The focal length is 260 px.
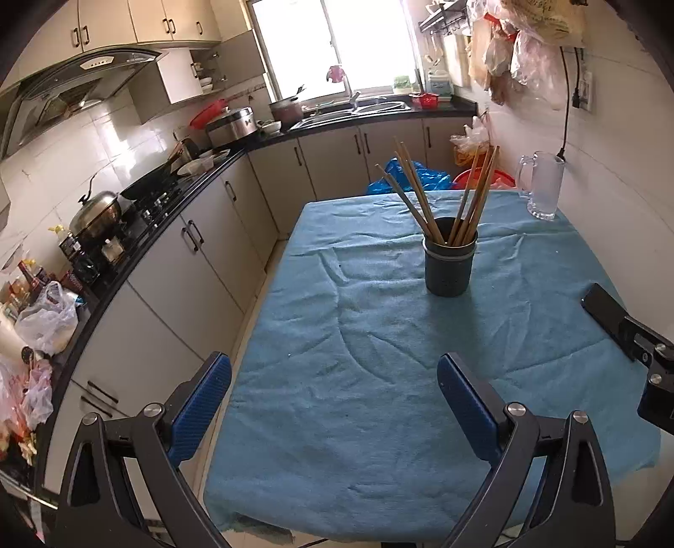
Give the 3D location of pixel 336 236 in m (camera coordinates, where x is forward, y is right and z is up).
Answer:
(0.564, 0.004, 0.097)

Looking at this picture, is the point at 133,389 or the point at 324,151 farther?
the point at 324,151

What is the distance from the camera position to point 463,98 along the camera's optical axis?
1202 mm

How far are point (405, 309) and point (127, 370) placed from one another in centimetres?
86.8

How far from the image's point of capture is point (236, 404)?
0.325 metres

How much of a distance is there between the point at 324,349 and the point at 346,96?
2.011 meters

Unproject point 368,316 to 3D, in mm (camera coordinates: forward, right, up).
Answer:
(396, 52, -55)

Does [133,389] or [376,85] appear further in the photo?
[376,85]

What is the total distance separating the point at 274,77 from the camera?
1546 mm

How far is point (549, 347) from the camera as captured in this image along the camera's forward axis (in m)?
0.272

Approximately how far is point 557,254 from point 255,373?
1.991 feet

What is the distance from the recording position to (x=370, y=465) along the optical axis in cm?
23.8

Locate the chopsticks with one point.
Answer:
(419, 193)

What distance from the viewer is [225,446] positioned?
0.280 metres

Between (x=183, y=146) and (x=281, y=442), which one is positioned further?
(x=183, y=146)

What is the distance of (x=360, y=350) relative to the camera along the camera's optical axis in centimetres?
35.5

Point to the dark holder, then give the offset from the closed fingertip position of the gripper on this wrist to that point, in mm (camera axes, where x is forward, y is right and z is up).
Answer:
[449, 268], offset (212, 162, 53)

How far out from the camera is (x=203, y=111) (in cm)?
141.8

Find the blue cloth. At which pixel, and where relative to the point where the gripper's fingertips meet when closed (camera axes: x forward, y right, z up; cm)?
(379,358), offset (21.0, 6.1, -7.2)

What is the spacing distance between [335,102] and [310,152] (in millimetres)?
658
